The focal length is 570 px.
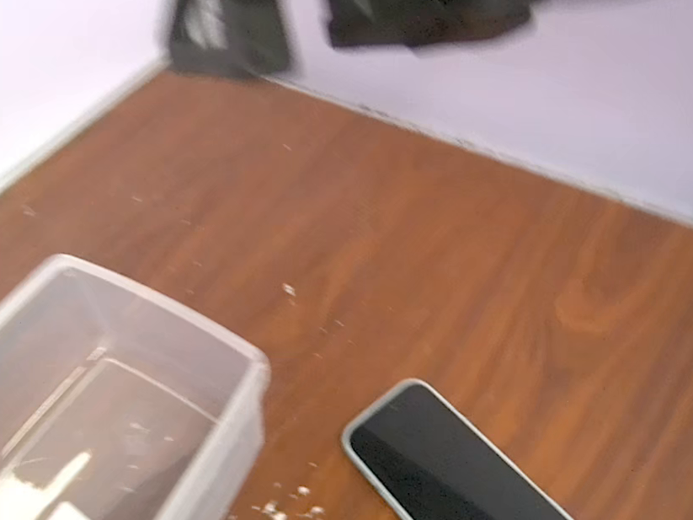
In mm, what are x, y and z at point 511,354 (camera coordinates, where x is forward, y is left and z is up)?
(431, -108, -63)

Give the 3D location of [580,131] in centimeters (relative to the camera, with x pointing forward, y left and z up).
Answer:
(54.7, -19.0, 10.2)

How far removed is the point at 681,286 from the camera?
46.7 cm

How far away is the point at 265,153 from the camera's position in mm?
564

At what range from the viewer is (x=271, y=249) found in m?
0.49

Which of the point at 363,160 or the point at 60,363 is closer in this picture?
the point at 60,363

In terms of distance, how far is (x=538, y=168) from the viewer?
21.91 inches

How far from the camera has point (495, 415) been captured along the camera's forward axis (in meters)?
0.40

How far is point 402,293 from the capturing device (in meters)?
0.46

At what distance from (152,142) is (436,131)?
0.965 feet

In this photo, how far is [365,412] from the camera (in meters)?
0.40

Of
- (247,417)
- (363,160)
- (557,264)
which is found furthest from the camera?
(363,160)

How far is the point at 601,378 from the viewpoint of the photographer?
42.1 centimetres

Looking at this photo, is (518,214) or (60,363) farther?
(518,214)

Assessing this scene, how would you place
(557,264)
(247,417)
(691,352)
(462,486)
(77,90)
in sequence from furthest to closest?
(77,90)
(557,264)
(691,352)
(462,486)
(247,417)

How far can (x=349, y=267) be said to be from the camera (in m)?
0.48

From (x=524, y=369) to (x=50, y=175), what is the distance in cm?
47.2

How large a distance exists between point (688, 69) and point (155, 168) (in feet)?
1.45

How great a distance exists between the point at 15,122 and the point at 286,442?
48.8cm

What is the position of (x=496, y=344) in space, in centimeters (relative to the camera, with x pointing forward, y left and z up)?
(43.6, -9.9, -5.7)

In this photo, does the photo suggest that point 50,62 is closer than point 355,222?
No

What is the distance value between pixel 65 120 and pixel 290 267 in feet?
1.27

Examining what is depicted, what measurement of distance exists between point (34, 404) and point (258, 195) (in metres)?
0.26
